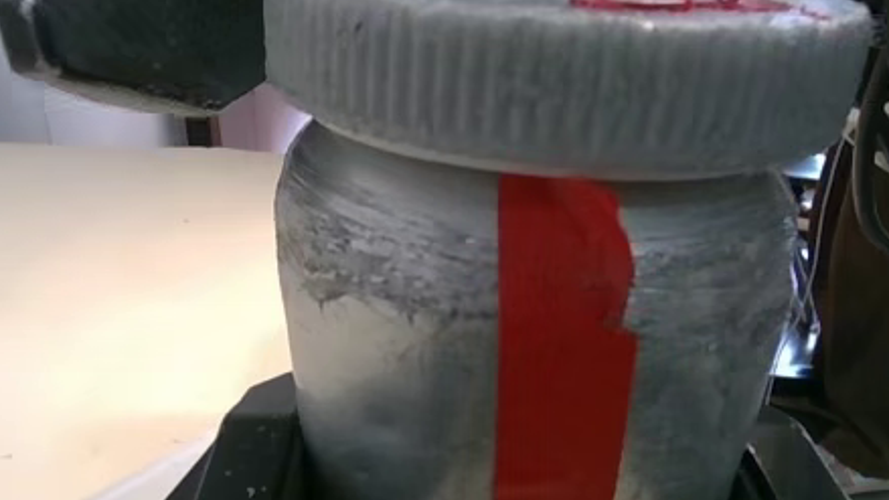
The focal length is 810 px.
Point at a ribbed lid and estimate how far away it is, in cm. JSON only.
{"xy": [511, 57], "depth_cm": 5.2}
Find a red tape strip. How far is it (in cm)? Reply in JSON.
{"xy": [566, 361], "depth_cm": 5.8}
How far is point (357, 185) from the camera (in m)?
0.060
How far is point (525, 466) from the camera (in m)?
0.062
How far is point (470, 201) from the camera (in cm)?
5.7
